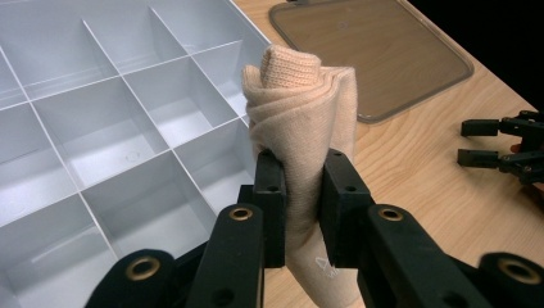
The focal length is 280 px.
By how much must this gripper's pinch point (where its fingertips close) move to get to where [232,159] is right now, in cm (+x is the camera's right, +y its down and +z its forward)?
(-4.7, -0.2, 15.5)

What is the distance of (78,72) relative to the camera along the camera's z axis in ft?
0.884

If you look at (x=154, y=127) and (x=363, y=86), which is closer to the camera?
(x=154, y=127)

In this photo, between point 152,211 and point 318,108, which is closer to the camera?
point 318,108

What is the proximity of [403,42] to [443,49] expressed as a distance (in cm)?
8.6

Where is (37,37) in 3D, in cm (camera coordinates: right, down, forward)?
(-19.7, -9.8, 23.2)

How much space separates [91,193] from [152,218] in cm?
5.7

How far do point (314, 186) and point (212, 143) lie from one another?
0.156m

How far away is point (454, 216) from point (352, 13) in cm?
35.5

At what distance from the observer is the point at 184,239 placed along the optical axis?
0.726 ft

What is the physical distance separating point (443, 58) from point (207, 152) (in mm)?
450

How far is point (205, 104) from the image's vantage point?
0.881 ft

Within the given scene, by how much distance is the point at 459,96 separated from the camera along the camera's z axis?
0.429 meters

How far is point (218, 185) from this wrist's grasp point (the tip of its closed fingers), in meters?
0.152

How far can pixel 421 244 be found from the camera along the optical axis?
57mm

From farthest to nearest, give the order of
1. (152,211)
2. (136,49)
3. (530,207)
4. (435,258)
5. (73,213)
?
(530,207) → (136,49) → (152,211) → (73,213) → (435,258)

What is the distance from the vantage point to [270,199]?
7.3 centimetres

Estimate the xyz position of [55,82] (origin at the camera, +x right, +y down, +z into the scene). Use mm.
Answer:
(-203, -67, 259)

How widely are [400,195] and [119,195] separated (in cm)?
27.1

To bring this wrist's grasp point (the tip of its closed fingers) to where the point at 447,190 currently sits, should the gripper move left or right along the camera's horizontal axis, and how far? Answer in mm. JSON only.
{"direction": "right", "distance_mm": 195}

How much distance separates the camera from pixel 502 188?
0.350m

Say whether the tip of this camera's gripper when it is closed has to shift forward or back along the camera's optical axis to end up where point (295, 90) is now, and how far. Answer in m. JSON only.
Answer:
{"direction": "back", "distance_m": 0.031}

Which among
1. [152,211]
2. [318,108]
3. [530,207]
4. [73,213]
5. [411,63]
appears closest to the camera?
[318,108]

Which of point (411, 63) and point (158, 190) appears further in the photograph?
point (411, 63)

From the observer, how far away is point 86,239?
203mm

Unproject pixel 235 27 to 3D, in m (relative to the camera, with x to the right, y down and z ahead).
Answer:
(-0.037, -0.128, 0.280)

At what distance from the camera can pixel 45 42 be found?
0.779ft
